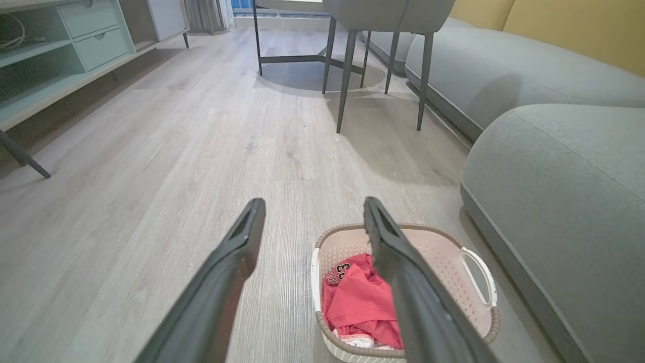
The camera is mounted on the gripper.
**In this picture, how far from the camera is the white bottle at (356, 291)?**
I can't tell, because I don't see any white bottle.

